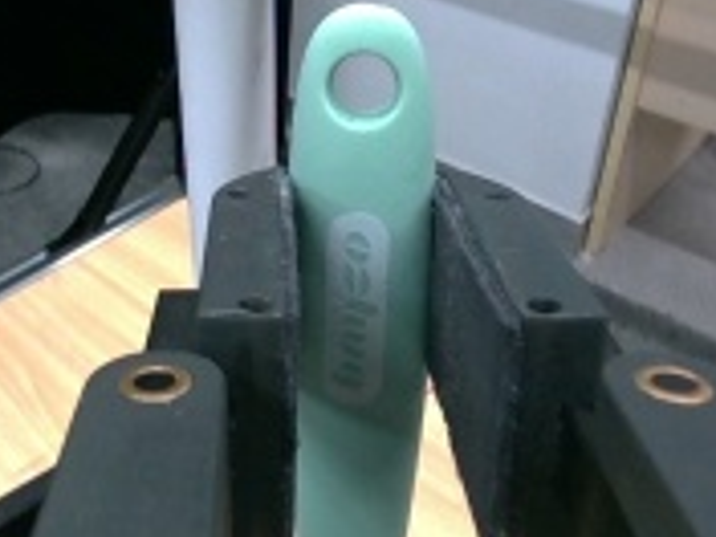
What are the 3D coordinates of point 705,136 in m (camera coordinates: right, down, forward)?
(0.768, -0.297, 2.013)

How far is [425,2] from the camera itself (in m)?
1.633

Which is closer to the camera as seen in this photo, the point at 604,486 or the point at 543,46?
the point at 604,486

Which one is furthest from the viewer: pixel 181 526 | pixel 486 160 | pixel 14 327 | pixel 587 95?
pixel 486 160

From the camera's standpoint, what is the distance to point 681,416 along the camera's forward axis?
6.8cm

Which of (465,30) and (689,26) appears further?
(465,30)

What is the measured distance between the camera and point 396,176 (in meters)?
0.098

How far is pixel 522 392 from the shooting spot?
0.079 meters

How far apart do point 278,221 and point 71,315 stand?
0.601 meters

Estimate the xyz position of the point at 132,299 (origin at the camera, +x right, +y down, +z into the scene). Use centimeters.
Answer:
(-17.4, 2.3, 67.2)

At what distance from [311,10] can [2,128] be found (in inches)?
27.06

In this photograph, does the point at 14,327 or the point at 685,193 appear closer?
the point at 14,327

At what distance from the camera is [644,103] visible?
1505 mm

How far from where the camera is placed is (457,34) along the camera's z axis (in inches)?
64.04

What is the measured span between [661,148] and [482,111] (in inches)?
14.52

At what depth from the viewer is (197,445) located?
6.4 cm

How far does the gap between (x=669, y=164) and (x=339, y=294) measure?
1.879 m

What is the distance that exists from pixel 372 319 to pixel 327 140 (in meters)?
0.025

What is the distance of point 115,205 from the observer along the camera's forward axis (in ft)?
5.918

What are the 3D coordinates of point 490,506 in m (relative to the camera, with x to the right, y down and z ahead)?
(0.012, 0.022, 0.086)

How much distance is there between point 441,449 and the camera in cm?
58.1

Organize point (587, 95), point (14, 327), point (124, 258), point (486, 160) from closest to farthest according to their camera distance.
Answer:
point (14, 327) → point (124, 258) → point (587, 95) → point (486, 160)

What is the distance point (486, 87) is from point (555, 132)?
0.501 ft
